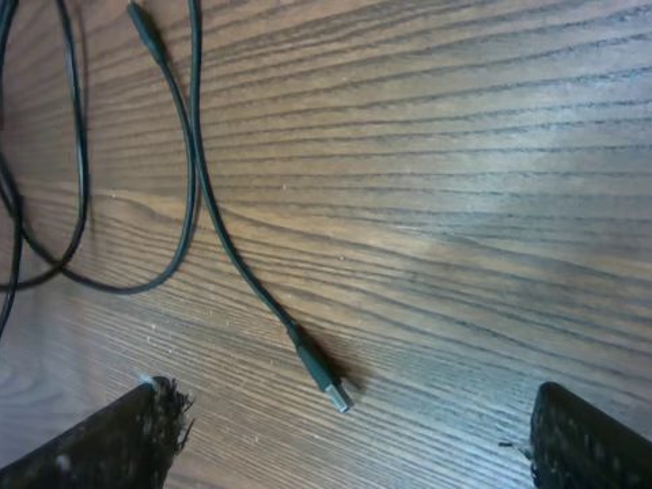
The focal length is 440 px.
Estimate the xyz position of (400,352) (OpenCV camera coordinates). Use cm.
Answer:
(3.5, 5.0, 20.4)

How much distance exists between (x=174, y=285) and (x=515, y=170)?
20.7 cm

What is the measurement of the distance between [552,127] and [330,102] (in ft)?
0.320

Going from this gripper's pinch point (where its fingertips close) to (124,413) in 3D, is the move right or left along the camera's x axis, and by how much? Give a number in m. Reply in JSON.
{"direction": "left", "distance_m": 0.043}

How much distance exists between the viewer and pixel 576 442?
7.2 centimetres

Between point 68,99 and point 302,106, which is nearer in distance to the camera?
point 302,106

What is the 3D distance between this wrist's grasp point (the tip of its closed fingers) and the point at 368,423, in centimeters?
13.5

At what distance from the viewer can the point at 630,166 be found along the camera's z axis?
5.77 inches

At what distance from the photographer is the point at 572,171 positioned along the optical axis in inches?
6.17

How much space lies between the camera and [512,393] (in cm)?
17.9

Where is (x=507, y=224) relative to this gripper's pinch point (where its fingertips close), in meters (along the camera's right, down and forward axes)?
(0.065, -0.042, 0.077)

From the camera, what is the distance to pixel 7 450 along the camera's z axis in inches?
16.51

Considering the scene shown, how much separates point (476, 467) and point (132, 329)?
0.229 metres

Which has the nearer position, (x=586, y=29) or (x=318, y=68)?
(x=586, y=29)

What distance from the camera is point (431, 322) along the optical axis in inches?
7.62

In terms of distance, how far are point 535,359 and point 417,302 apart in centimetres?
5.4

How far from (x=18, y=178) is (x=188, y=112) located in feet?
0.610

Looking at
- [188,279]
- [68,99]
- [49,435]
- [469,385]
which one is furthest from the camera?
[49,435]

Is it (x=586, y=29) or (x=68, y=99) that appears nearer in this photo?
(x=586, y=29)

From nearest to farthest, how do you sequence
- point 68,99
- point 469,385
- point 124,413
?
point 124,413 → point 469,385 → point 68,99

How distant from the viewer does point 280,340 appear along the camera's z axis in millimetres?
239

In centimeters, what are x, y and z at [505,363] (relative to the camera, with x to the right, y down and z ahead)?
(7.5, 5.0, 17.8)

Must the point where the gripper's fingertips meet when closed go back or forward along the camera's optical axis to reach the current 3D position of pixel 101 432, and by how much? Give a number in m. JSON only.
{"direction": "back", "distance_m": 0.022}

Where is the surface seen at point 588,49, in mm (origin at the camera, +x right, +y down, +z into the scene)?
(94, -70, 149)

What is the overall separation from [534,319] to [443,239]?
0.160ft

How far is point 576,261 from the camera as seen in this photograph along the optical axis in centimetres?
16.0

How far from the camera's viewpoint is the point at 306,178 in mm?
218
